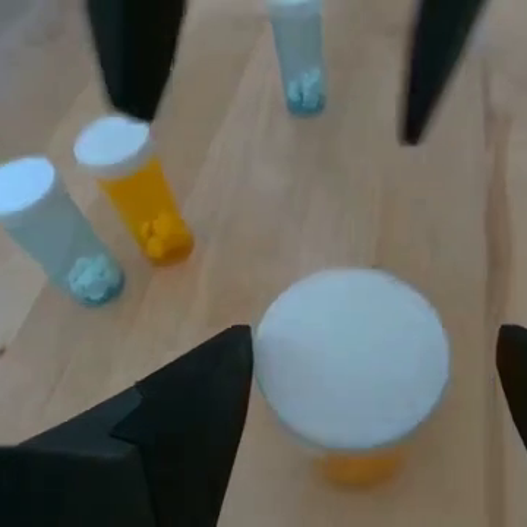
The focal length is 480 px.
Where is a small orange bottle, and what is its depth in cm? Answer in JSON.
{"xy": [114, 154], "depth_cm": 15.8}
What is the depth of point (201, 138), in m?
0.252
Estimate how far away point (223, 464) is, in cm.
8.7
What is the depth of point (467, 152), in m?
0.233
